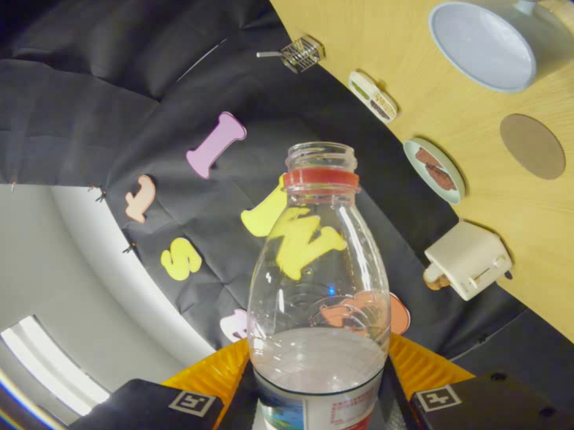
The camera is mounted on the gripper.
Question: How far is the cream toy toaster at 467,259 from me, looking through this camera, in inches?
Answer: 17.3 inches from the camera.

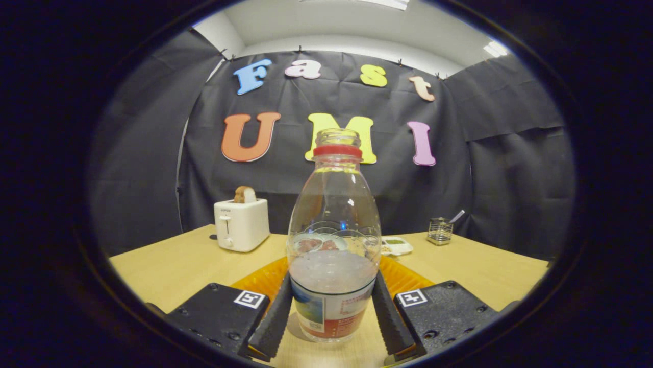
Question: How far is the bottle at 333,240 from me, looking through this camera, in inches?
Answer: 3.3 inches from the camera.

